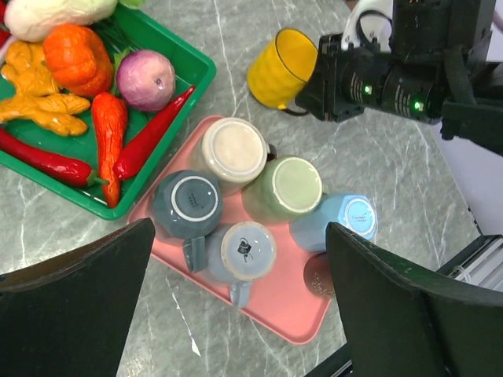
Sweeping left in the camera image, does the gripper travel toward or away from the yellow mug @ 281,70?
away from

Which way, left or right, would I slide the gripper in a photo edit to move it away from the light blue ceramic mug @ 350,210?
left

If this photo were placed immediately to the left of another photo, would the light blue ceramic mug @ 350,210 be closer to the join than to this photo's outer edge?
yes

